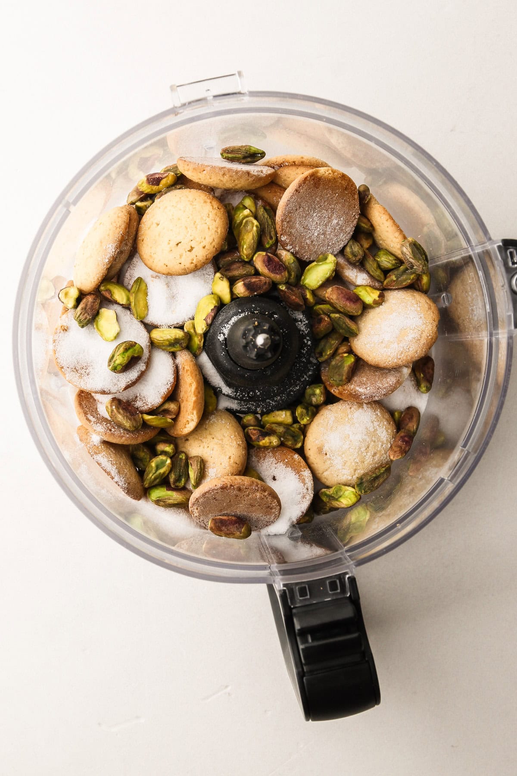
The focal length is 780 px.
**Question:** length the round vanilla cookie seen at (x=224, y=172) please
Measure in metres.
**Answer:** 0.038 metres.

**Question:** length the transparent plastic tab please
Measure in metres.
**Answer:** 0.032 metres.

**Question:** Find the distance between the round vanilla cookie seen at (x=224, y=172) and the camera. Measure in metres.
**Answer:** 0.311 metres.

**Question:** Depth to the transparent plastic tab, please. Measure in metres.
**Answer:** 0.342 metres.

